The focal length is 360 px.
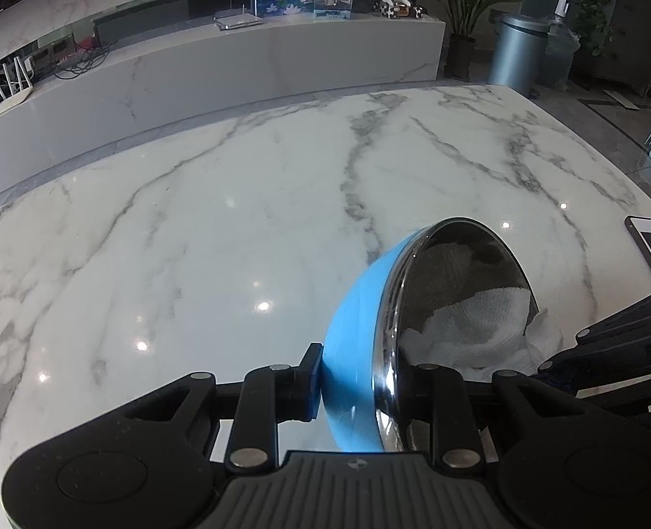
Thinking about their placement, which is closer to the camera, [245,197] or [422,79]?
[245,197]

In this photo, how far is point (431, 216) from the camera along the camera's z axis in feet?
0.984

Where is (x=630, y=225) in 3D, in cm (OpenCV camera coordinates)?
(33.6, -4.5, 29.4)

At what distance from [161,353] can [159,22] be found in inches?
58.97

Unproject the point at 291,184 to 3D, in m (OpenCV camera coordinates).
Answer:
(-0.031, -0.073, 0.324)

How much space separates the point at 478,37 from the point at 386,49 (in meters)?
0.635

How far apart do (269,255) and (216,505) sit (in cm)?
23.0

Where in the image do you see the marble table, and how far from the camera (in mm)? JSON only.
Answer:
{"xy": [203, 245], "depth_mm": 278}

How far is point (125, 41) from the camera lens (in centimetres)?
111.2

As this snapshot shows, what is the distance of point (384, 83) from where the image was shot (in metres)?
1.423

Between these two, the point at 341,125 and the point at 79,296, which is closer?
the point at 79,296

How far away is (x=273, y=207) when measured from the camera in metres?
0.305

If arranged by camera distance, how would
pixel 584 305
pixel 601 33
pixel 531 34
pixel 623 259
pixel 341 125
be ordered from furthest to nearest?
pixel 601 33 → pixel 531 34 → pixel 341 125 → pixel 623 259 → pixel 584 305

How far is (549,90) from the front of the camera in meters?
1.596

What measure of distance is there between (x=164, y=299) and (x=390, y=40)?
1443 millimetres

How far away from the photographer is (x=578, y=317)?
0.232m

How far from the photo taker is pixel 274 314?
238 millimetres

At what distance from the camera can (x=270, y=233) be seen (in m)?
0.286

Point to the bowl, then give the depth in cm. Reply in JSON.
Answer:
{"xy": [358, 322], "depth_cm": 11.2}
